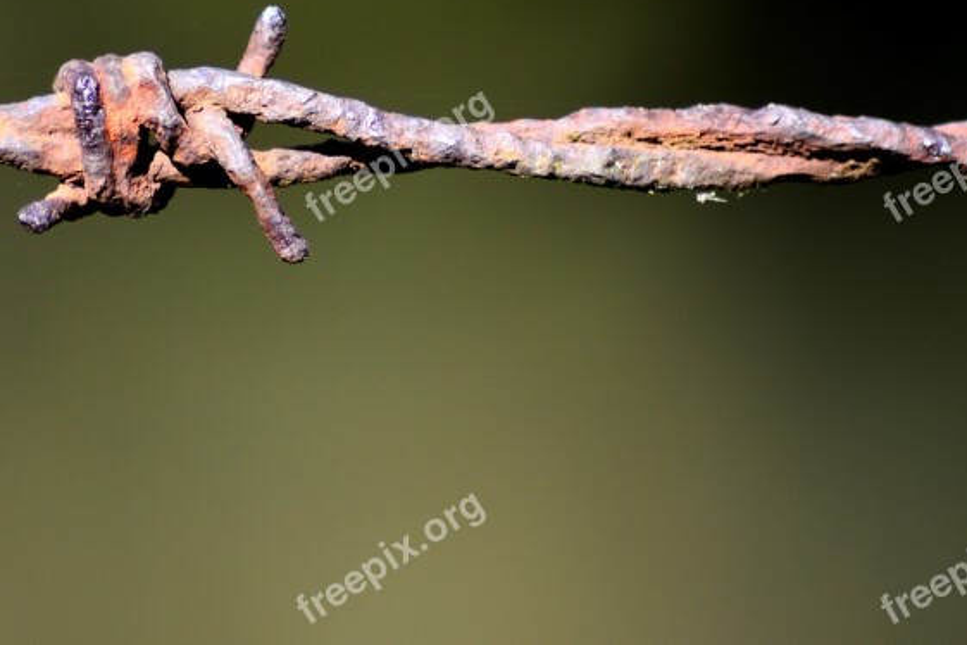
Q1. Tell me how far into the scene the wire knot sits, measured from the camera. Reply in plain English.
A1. Its depth is about 5.6 in.

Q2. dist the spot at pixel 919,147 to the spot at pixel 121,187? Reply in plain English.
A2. 2.4 in or so.

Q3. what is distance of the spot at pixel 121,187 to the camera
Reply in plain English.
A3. Somewhere near 5.6 in.

